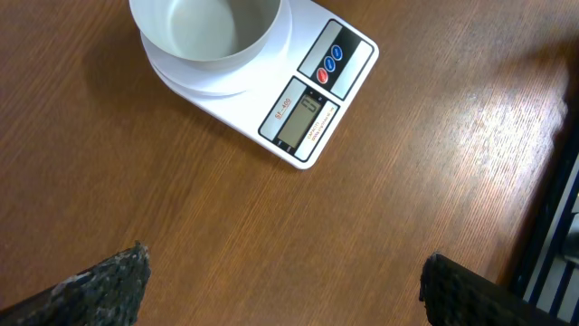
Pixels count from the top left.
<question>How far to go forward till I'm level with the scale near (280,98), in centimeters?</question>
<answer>21 cm</answer>
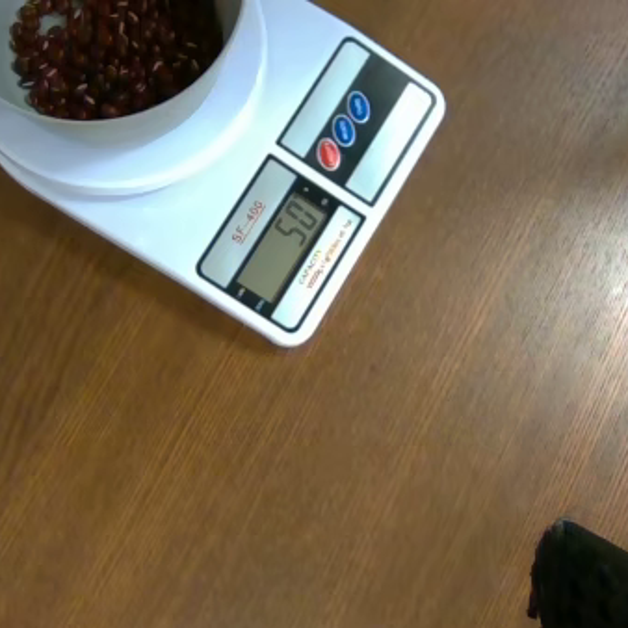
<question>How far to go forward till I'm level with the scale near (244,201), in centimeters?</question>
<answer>21 cm</answer>
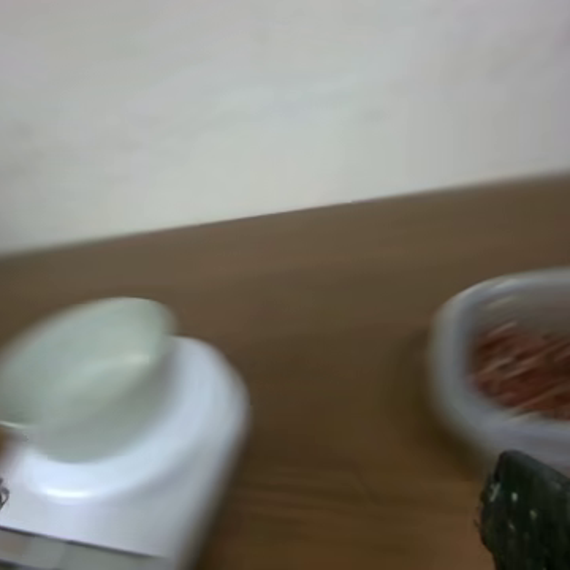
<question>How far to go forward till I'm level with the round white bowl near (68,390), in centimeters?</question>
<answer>23 cm</answer>
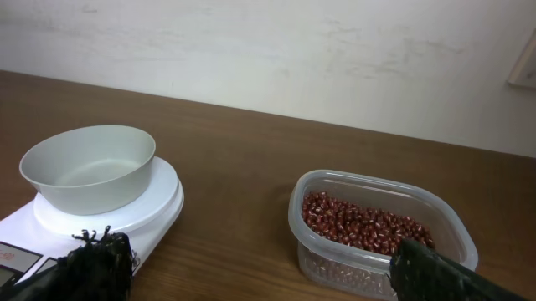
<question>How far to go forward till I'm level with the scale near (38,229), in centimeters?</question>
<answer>13 cm</answer>
